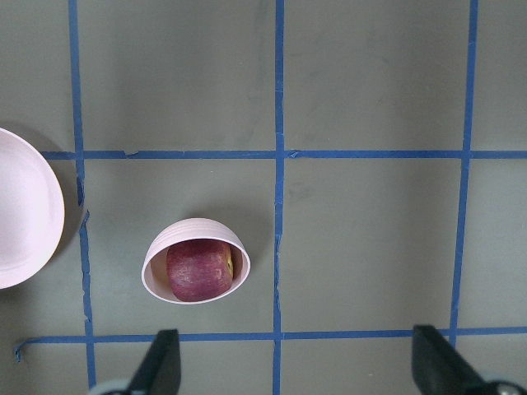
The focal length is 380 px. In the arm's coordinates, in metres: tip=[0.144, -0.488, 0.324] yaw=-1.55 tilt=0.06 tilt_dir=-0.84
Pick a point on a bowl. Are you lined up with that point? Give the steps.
Bowl: at (31, 201)
Spot straight below the gripper: (264, 228)
Gap right in the image ≈ -0.285 m
Gap up in the image ≈ 0.044 m
Image right, in the arm's axes = (cos(yaw), sin(yaw)) = (cos(-1.55), sin(-1.55)) = (0.021, -1.000)
Image up, in the arm's axes = (-sin(yaw), cos(yaw)) = (1.000, 0.021)
Move = gap right × image right + gap up × image up = -0.285 × (0.021, -1.000) + 0.044 × (1.000, 0.021) = (0.038, 0.286) m
Goal = tip + move = (0.144, -0.488) + (0.038, 0.286) = (0.182, -0.202) m
Length of the move = √(0.038² + 0.286²) = 0.289 m
Lined up (within 0.02 m)? 0.289 ≥ 0.02, so no
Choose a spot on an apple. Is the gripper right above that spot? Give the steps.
Apple: at (200, 262)
Spot straight below the gripper: (264, 228)
Gap right in the image ≈ -0.074 m
Gap up in the image ≈ -0.026 m
Image right, in the arm's axes = (cos(yaw), sin(yaw)) = (cos(-1.55), sin(-1.55)) = (0.021, -1.000)
Image up, in the arm's axes = (-sin(yaw), cos(yaw)) = (1.000, 0.021)
Move = gap right × image right + gap up × image up = -0.074 × (0.021, -1.000) + (-0.026) × (1.000, 0.021) = (-0.028, 0.073) m
Goal = tip + move = (0.144, -0.488) + (-0.028, 0.073) = (0.116, -0.415) m
Length of the move = √((-0.028)² + 0.073²) = 0.078 m
Lined up (within 0.02 m)? 0.078 ≥ 0.02, so no
